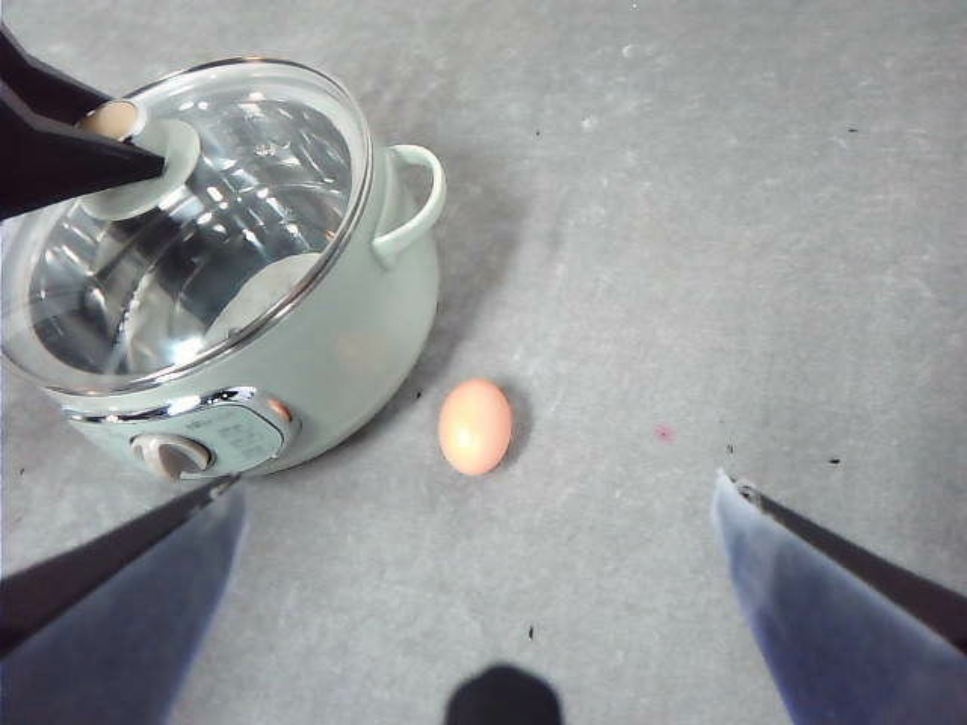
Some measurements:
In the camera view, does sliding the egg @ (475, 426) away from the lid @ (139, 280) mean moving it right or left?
right
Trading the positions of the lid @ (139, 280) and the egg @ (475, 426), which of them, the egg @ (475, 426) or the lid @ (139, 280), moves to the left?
the egg
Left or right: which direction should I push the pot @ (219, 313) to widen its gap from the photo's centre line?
left
